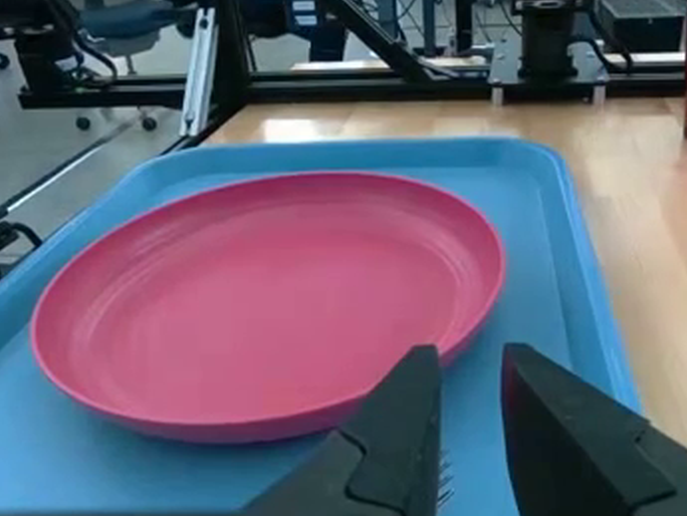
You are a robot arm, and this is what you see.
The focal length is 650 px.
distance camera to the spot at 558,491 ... 7.3 cm.
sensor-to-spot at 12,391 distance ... 35.3 cm.
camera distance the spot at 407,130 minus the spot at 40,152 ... -262.8 cm.
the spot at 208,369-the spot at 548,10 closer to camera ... The spot at 208,369.
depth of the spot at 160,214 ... 44.0 cm.
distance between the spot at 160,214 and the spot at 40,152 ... 316.0 cm.
